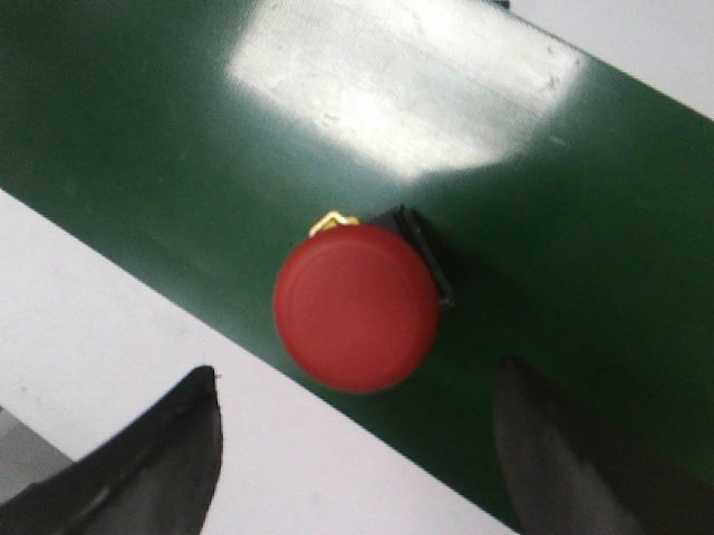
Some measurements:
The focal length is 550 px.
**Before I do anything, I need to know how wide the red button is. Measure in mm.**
39

